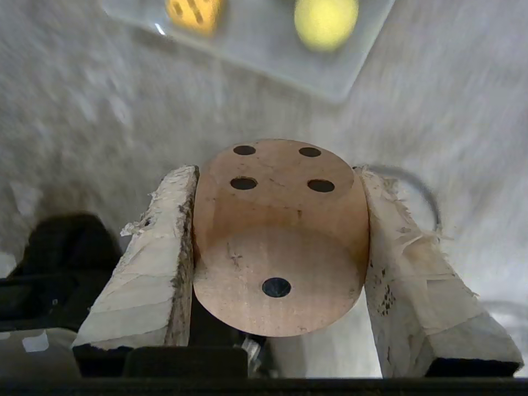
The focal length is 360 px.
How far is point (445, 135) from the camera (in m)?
0.454
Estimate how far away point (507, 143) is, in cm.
45.5
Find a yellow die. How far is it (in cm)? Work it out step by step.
Location: (192, 17)
Opposite edges: (170, 17), (218, 17)
Apparent size = 218 − 170 = 48 px
True size ≈ 4.9 cm
Depth = focal length × true size ÷ apparent size = 360 × 4.9 ÷ 48 = 36.8 cm
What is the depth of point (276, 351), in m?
0.641
